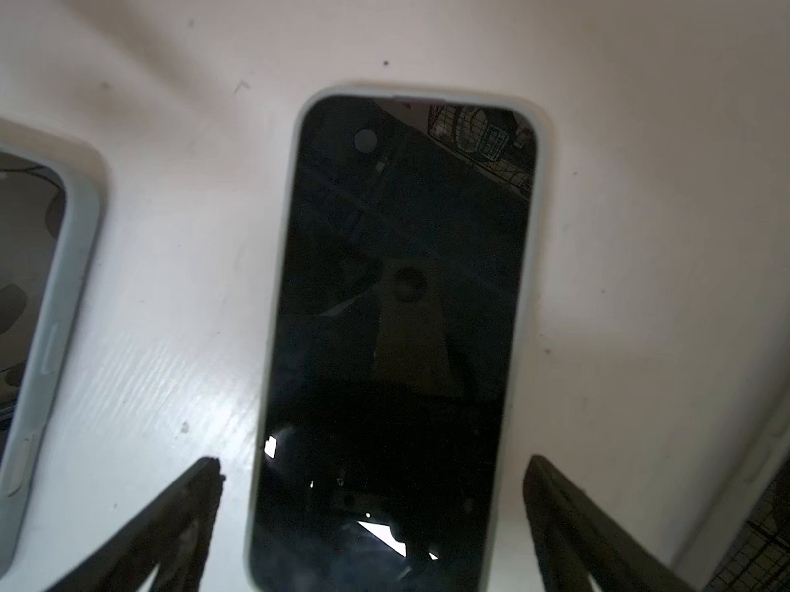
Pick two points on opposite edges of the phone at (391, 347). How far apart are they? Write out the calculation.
Physical span ≈ 7.6 cm
Endpoints: (272, 333), (509, 362)
Apparent span = √((509 − 272)² + (362 − 333)²) = 239 px
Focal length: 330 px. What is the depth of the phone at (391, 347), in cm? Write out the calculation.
Distance from the camera = focal length × physical span ÷ apparent span = 330 × 7.6 ÷ 239 = 10.5 cm
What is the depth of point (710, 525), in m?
0.098
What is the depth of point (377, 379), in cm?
10.7
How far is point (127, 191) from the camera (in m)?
0.116
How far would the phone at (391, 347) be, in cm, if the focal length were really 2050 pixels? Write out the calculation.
Distance from the camera = focal length × physical span ÷ apparent span = 2050 × 7.6 ÷ 239 = 65.2 cm
